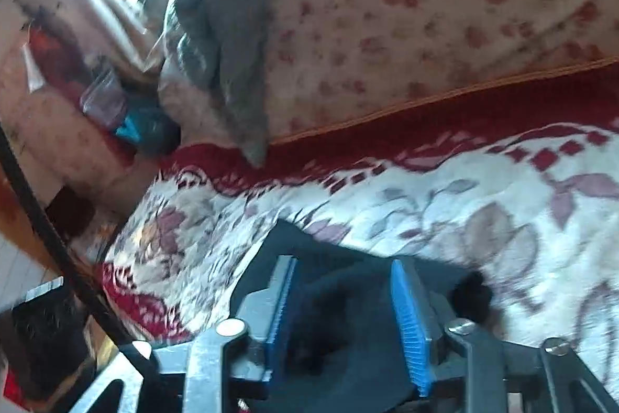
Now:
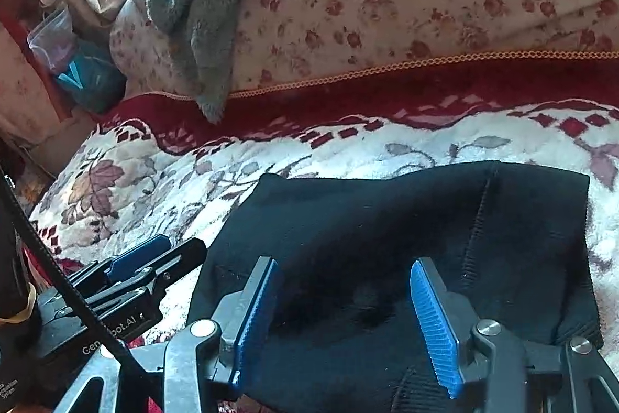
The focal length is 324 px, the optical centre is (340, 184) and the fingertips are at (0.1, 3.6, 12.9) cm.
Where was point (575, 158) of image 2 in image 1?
[537, 196]
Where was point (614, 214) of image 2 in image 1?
[558, 256]
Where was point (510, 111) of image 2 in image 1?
[490, 148]
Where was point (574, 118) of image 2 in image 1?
[548, 149]
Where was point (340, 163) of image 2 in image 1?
[348, 209]
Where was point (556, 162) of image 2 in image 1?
[517, 203]
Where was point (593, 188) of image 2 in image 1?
[545, 229]
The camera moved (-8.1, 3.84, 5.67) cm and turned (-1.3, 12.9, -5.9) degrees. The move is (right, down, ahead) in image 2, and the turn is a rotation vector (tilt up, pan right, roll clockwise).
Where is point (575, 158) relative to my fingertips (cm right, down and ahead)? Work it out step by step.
Same point in image 1: (537, 196)
Lens distortion: too large to triangulate
Depth by eye ≈ 20.8 cm
Right of the camera ≈ 18.8 cm
Down from the camera ≈ -2.0 cm
From the fingertips = (right, down, depth) - fingertips = (18.8, -2.0, 20.8) - (0.1, 3.6, 12.9) = (18.7, -5.6, 7.9) cm
If I closed now, would that point be between the fingertips? no
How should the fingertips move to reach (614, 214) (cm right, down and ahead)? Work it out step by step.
Same point in image 1: (558, 256)
Lens distortion: too large to triangulate
Depth by eye ≈ 15.8 cm
Right of the camera ≈ 18.3 cm
Down from the camera ≈ 2.0 cm
From the fingertips = (right, down, depth) - fingertips = (18.3, 2.0, 15.8) - (0.1, 3.6, 12.9) = (18.2, -1.6, 2.9) cm
If I closed now, would that point be between the fingertips? no
